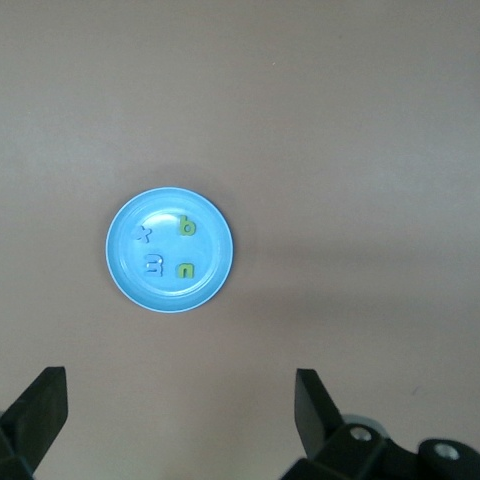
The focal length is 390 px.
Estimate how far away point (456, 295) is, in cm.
65.1
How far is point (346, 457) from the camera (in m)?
0.10
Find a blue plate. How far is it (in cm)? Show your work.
Pixel: (169, 244)
Opposite edges: (106, 250), (232, 250)
Size in pixels = 232 - 106 = 126 px
True size ≈ 19.9 cm
Distance from the camera = focal length · true size / size in pixels = 390 · 19.9 / 126 = 61.6 cm
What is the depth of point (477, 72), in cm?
60.8
